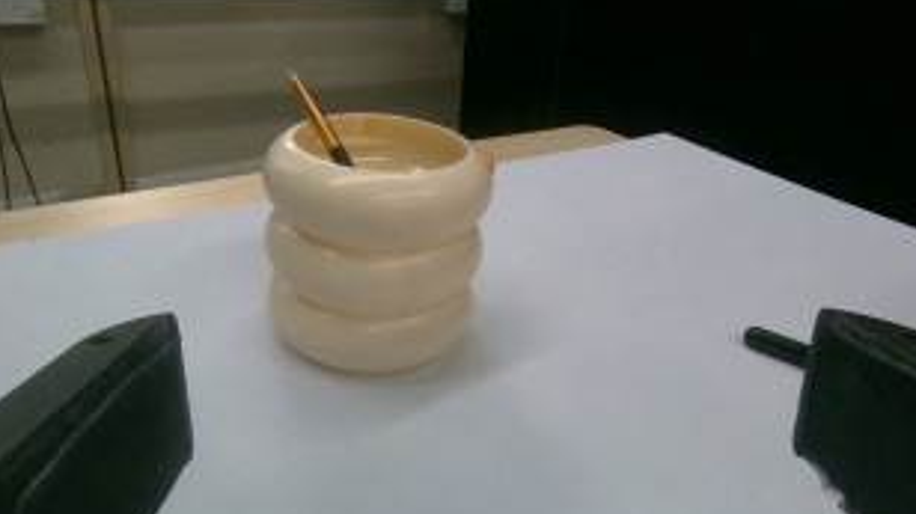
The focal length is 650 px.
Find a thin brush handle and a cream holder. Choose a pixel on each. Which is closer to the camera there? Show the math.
Thin brush handle: at (319, 117), depth ~ 29.6 cm
Cream holder: at (376, 245), depth ~ 26.3 cm
Depths: 26.3 < 29.6
Closer: cream holder
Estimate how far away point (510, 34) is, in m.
1.43
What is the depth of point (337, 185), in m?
0.26
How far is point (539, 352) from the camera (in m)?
0.33
